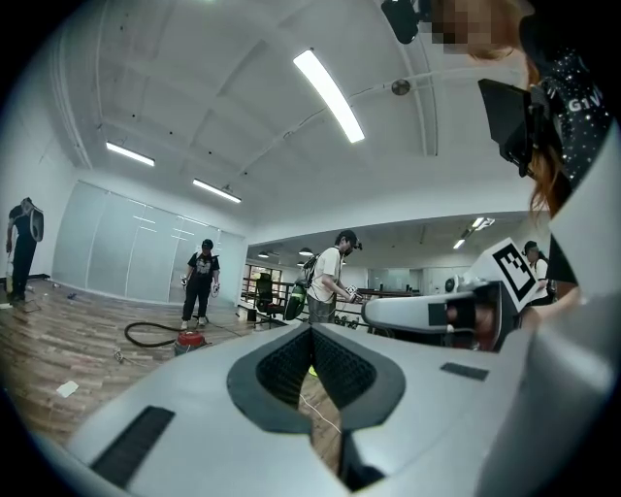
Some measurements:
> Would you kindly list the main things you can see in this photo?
I can see several people, a wooden floor, ceiling lights, glass panels, a red machine with a black hose, a black-and-white square marker and gripper jaws.
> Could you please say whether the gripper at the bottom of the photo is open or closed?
The gripper looks partly open, with its jaws meeting or nearly meeting at the far tips and a gap between them nearer the camera.
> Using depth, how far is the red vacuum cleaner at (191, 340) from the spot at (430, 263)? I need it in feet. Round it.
Approx. 26 feet
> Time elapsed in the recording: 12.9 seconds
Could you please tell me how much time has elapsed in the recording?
12.9 seconds
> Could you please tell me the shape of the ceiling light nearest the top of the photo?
It is a long, narrow strip that looks slightly curved through the lens.
